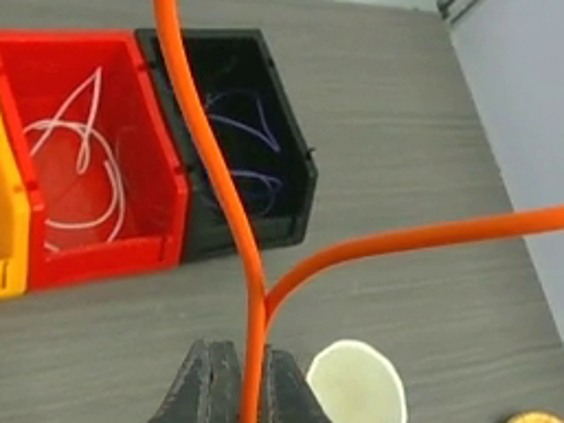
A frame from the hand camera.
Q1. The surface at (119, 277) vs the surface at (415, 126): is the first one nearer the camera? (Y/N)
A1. Y.

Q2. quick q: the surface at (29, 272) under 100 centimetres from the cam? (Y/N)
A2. Y.

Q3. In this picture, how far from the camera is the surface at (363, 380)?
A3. 61.8 centimetres.

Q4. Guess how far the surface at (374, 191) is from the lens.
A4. 83.9 centimetres.

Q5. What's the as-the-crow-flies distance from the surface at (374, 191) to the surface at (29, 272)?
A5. 36.9 centimetres.

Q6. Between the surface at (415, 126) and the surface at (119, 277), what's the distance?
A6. 38.9 centimetres.

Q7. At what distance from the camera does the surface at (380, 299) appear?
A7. 78.6 centimetres.

